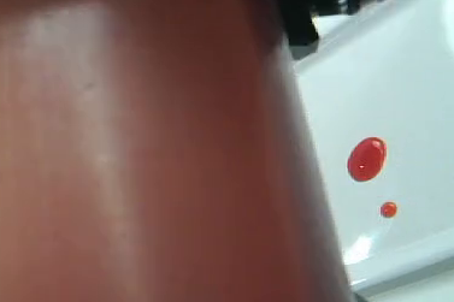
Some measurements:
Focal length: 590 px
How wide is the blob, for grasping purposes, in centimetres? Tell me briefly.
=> It measures about 3.2 centimeters.
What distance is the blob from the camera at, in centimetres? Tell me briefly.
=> The blob sits about 41.8 centimeters away.
